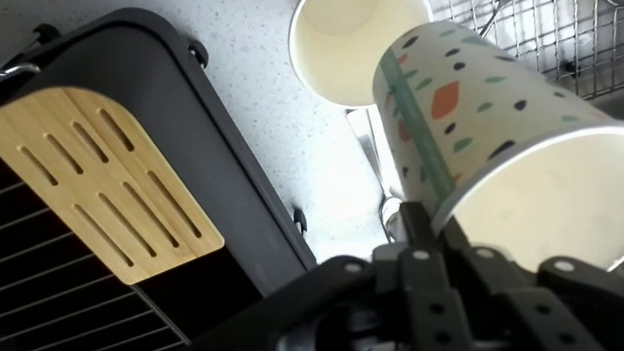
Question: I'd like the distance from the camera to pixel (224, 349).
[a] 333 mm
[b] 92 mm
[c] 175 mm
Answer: b

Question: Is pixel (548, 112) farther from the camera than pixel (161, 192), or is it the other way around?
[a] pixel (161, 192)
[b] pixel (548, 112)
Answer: a

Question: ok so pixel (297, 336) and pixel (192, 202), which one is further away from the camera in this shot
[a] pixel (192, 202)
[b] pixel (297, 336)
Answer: a

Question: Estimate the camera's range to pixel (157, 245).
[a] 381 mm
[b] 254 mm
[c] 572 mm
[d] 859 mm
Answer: b

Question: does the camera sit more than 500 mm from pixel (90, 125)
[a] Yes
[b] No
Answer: b

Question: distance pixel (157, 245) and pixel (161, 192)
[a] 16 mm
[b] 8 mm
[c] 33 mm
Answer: c

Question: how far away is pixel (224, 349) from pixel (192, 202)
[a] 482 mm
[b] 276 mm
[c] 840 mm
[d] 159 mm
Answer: d

